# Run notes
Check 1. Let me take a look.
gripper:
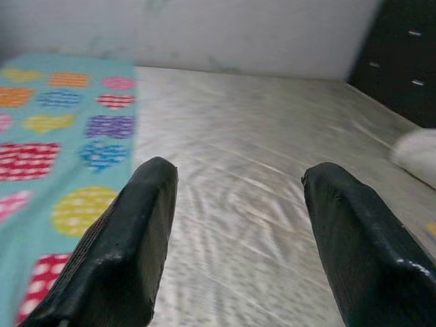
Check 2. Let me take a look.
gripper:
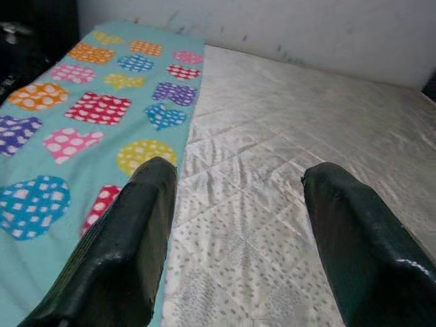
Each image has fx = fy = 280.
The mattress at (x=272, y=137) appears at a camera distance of 33.7 in.
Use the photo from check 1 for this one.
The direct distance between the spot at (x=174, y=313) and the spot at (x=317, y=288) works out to 10.6 in.
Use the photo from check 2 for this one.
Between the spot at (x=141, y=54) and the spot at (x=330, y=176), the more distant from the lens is the spot at (x=141, y=54).
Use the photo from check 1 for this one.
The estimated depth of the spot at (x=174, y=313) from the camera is 17.5 in.
